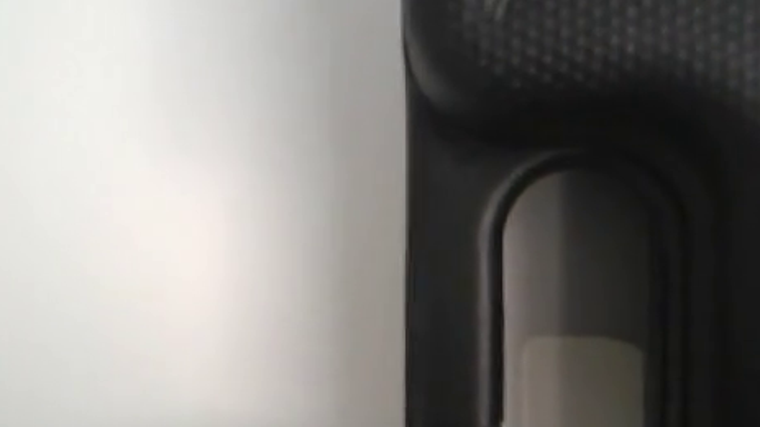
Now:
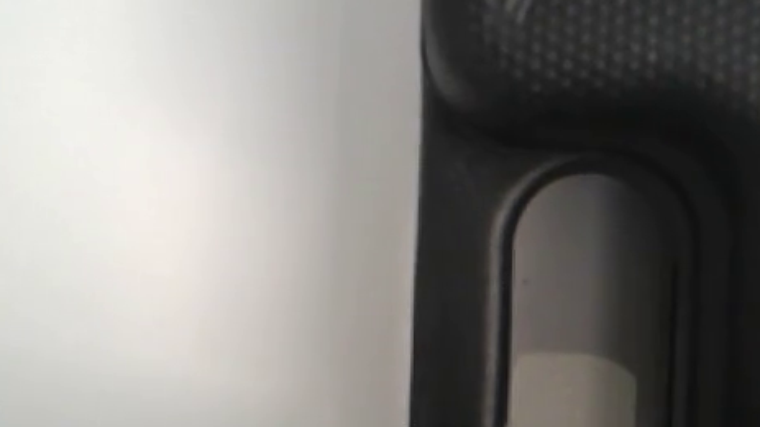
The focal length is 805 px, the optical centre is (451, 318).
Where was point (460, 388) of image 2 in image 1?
moved
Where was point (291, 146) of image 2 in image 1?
out of view
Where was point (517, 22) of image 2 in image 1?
moved
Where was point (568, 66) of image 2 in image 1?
moved
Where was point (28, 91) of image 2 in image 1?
out of view
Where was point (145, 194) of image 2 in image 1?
out of view
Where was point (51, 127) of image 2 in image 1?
out of view
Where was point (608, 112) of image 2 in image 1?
moved
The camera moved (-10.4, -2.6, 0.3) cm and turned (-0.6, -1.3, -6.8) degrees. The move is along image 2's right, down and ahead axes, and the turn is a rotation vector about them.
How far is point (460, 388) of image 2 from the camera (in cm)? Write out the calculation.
In image 1: it moved, so can't triangulate
Estimated depth ≈ 11.1 cm
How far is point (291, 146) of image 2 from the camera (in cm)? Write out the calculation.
In image 1: out of view, so can't triangulate
Estimated depth ≈ 16.6 cm
